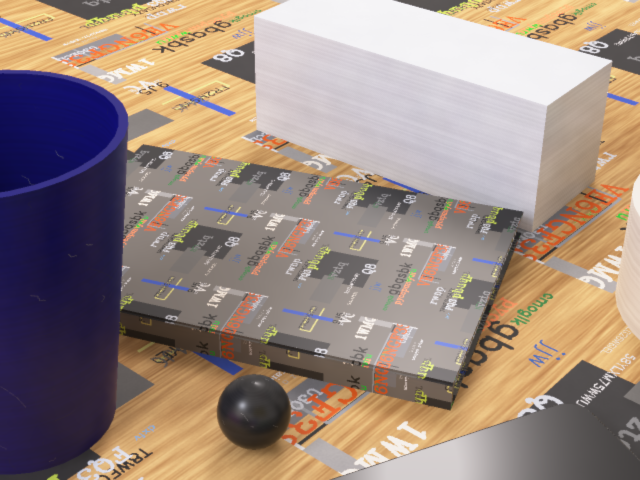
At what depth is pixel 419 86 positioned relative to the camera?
53.7cm

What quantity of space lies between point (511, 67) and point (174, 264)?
179mm

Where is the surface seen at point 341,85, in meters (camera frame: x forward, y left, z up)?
(0.567, -0.010, 0.075)

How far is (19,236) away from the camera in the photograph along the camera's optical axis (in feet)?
1.105

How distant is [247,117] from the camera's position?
63.1 cm

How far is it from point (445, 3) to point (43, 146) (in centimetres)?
43.1

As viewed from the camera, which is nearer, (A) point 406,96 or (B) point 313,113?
(A) point 406,96

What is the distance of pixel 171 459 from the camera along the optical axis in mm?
403

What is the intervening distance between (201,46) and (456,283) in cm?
30.4

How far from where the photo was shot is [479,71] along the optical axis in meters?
0.528

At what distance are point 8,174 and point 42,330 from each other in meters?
0.077

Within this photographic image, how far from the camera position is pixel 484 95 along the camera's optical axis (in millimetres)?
516

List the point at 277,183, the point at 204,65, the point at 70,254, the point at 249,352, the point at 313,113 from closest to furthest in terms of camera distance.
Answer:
the point at 70,254, the point at 249,352, the point at 277,183, the point at 313,113, the point at 204,65

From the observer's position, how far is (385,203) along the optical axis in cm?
52.9

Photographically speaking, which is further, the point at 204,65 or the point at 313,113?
the point at 204,65

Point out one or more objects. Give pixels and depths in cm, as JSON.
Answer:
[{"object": "block", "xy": [433, 101], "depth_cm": 53.6}, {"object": "book", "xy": [310, 272], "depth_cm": 48.0}]

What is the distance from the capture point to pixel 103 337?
0.387m

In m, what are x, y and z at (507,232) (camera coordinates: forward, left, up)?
(0.508, -0.082, 0.003)
